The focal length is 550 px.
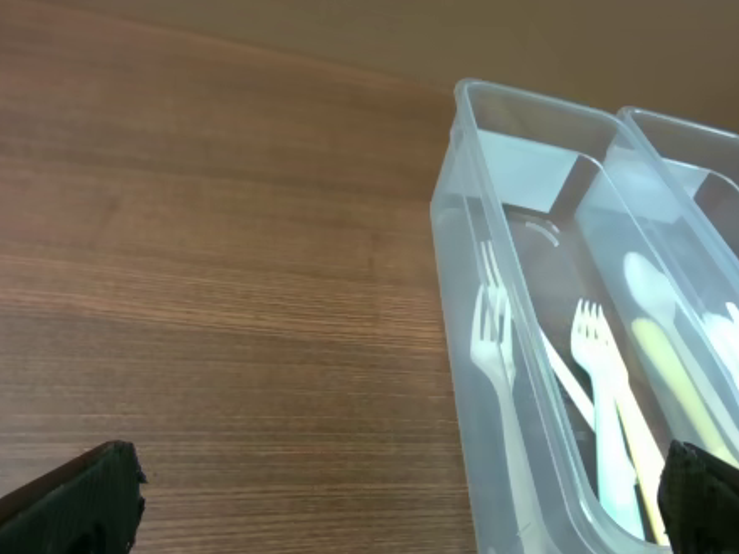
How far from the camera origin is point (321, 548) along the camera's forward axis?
226mm

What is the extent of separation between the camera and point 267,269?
336 millimetres

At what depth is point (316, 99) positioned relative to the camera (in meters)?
0.509

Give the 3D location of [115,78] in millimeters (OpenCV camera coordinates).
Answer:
(-208, -163, 457)

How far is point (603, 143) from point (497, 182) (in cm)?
8.3

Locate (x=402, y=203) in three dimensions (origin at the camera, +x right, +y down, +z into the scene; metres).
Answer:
(0.026, -0.056, 0.420)

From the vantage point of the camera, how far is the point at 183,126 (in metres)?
0.429

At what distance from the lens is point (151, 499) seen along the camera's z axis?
22.6 centimetres

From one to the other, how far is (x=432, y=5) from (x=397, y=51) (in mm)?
57

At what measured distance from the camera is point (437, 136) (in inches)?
20.19

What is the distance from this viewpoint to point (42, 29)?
48.9 centimetres

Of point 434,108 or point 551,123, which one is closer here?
point 551,123

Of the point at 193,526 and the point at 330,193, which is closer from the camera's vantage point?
the point at 193,526

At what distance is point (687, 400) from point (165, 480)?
300 millimetres

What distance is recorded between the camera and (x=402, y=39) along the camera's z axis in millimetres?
558

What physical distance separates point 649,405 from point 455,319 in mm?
129

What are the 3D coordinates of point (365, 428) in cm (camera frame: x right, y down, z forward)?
(-0.2, 7.5, 27.0)

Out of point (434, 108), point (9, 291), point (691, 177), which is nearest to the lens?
point (9, 291)

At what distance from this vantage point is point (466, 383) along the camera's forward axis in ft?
0.999

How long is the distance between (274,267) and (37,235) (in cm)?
13.2

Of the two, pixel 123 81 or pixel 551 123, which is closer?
pixel 551 123

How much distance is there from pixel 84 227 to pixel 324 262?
0.142 m

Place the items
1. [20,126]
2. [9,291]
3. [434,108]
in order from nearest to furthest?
[9,291]
[20,126]
[434,108]
